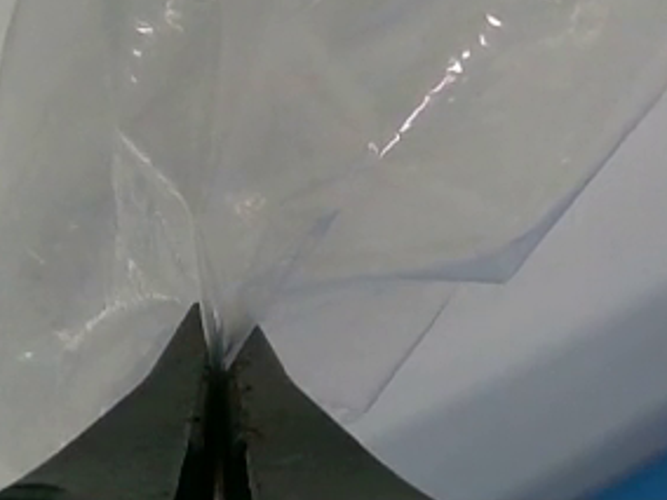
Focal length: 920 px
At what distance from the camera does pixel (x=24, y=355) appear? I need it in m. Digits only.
0.273
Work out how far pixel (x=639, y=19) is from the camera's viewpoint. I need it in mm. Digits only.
371
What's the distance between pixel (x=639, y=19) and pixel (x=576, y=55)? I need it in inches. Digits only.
1.1
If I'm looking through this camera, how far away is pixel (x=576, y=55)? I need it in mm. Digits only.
369
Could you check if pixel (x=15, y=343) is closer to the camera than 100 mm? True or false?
False
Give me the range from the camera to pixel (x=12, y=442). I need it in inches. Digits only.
10.6
